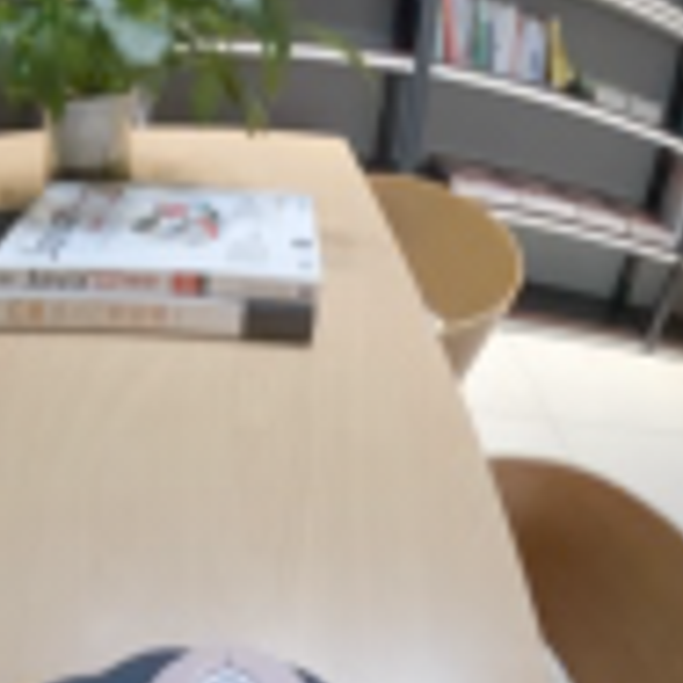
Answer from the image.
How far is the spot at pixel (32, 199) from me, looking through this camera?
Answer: It's 70.4 cm away.
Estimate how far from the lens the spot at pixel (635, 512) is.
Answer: Close to 43.5 cm.
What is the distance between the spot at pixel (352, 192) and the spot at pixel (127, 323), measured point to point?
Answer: Straight line: 44.4 cm.
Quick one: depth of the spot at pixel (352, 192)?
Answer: Looks like 83.4 cm.
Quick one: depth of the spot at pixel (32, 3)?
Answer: Estimated at 48.0 cm.
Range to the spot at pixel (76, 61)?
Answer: I'd estimate 53.2 cm.
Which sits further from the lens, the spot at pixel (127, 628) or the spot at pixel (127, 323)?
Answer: Looks like the spot at pixel (127, 323).
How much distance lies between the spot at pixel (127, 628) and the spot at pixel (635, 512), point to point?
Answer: Around 37.0 cm.
